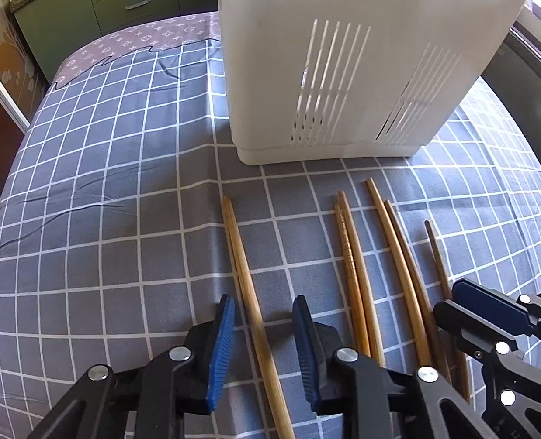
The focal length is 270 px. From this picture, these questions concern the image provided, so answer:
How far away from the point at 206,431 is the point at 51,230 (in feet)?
0.510

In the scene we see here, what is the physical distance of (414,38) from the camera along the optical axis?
0.081m

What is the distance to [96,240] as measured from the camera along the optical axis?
13.5 centimetres

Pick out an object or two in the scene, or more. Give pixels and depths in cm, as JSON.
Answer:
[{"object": "single darker chopstick", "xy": [442, 272], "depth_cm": 13.9}, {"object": "grey checked tablecloth", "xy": [98, 180], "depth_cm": 15.2}]

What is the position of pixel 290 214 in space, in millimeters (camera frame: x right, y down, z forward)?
(11, -3, 149)

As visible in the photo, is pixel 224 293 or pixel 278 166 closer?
pixel 224 293

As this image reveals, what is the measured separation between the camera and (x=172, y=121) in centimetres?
17.6

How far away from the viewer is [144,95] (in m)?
0.189

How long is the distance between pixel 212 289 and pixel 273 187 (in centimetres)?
6.7

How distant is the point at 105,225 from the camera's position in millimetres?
139

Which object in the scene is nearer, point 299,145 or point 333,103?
point 333,103

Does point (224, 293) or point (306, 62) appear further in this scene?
point (224, 293)

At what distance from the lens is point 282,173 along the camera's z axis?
0.161 metres

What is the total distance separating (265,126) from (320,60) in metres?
0.046

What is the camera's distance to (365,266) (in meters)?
0.139

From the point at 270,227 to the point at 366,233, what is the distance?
5.5cm

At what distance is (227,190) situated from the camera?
15.3 centimetres

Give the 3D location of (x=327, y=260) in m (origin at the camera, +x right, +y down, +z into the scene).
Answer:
(0.030, 0.021, 0.139)
